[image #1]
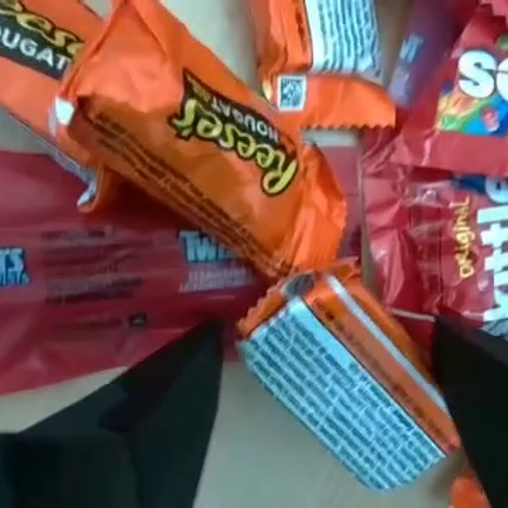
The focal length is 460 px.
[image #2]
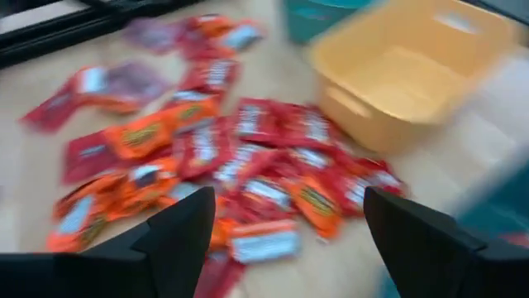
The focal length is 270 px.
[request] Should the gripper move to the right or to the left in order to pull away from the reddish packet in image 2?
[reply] right
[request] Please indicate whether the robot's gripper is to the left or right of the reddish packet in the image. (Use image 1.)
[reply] right
